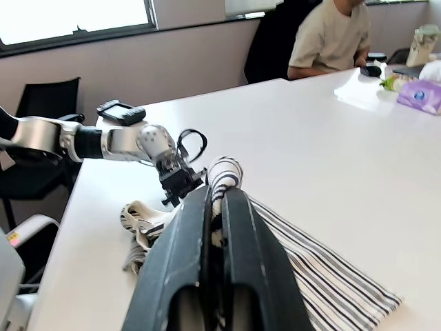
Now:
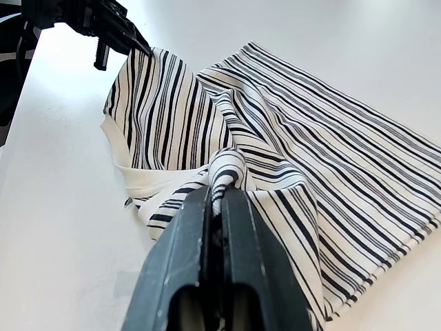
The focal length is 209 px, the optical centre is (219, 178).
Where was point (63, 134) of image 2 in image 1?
[99, 245]
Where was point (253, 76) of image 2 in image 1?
hidden
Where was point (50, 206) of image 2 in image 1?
[84, 312]
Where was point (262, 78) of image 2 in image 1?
hidden
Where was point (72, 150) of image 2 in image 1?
[103, 261]
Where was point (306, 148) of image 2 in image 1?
hidden
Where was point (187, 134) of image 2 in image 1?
hidden
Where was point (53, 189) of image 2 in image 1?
[87, 296]
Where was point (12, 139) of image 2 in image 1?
[60, 247]
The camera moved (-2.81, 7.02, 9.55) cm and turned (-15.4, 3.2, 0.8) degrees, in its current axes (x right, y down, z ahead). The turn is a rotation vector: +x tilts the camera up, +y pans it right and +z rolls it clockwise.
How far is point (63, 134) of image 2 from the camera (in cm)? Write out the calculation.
In image 1: (99, 245)
Lens distortion: small
Without the rotation = (99, 245) rotated by (15.4, -3.2, -0.8) degrees = (90, 190)
Disparity in y = 190 - 134 = 56 px
Pixels from centre = 190 - 178 = 12 px
Depth = (focal length × move down - pixels from centre × move ahead) / disparity = (209 × 7.02 - 12 × 9.55) / 56 = (1467.18 - 114.6) / 56 = 1352.58 / 56 = 24.2 cm
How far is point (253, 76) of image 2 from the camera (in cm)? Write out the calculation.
In image 1: hidden, so can't triangulate
Depth ≈ 27.1 cm
